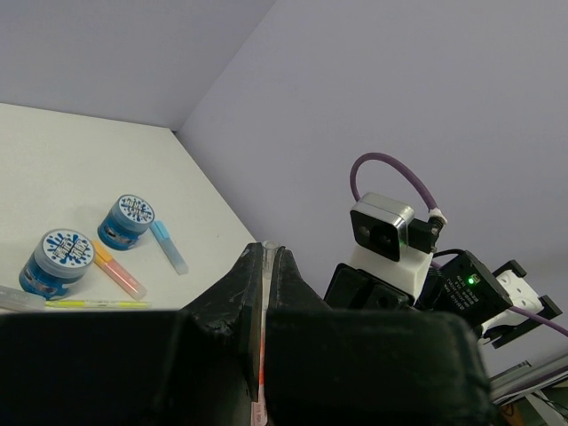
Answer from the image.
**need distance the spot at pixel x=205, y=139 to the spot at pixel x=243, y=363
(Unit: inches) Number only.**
37.6

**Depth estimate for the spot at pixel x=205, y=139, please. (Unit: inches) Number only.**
38.2

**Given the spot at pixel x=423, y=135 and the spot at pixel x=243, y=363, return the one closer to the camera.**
spot at pixel x=243, y=363

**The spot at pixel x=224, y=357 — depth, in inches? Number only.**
2.0

